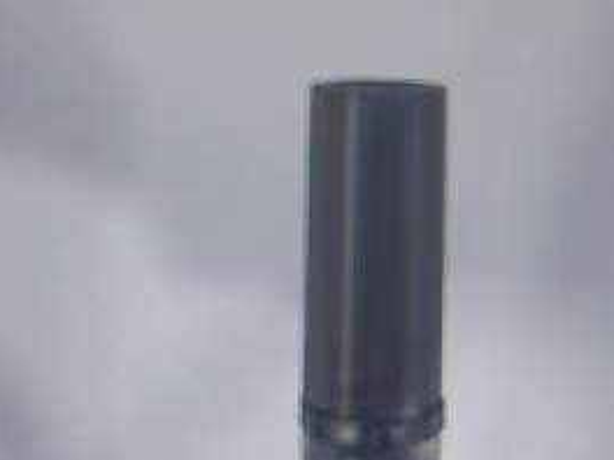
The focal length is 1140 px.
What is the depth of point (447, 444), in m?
0.17
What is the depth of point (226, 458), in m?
0.17
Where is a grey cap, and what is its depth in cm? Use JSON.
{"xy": [375, 226], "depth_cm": 10.0}
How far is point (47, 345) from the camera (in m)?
0.17
